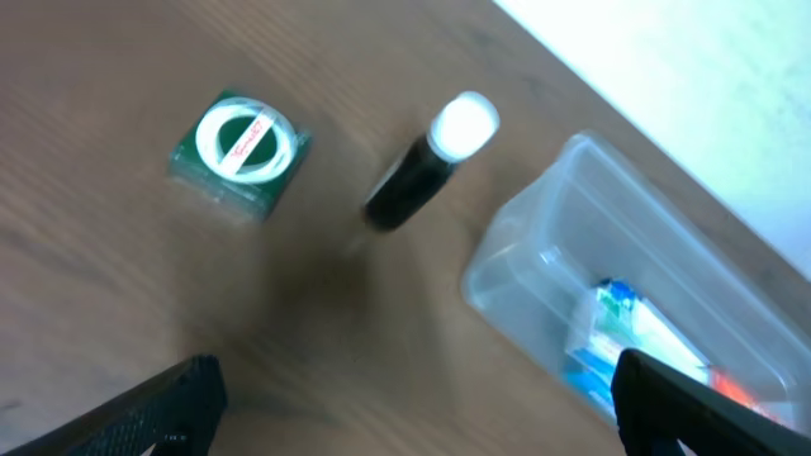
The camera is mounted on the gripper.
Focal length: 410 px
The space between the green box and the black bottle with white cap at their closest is 5.1 centimeters.
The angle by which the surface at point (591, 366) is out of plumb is 2 deg.
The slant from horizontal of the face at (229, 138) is 1 deg.
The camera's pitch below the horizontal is 53 deg.
